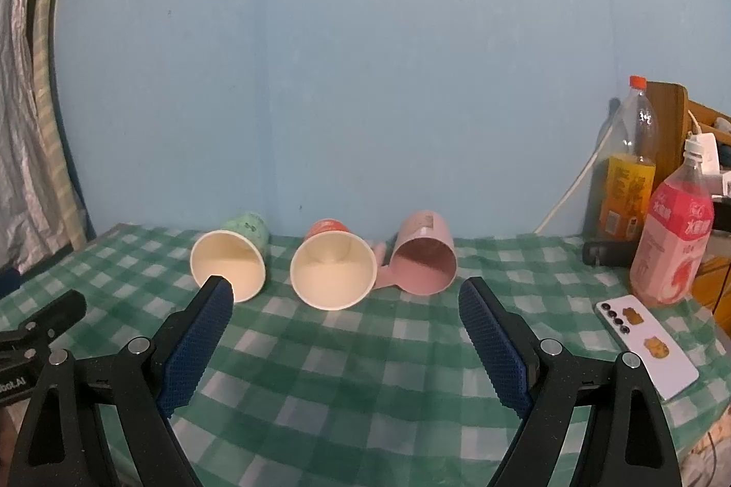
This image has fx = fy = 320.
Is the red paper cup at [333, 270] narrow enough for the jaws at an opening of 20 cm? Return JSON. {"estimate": true}
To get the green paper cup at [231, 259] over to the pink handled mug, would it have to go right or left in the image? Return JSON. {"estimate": "right"}
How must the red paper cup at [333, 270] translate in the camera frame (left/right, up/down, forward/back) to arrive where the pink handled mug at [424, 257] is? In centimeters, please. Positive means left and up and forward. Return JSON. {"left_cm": -11.2, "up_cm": 0.5, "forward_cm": 4.1}
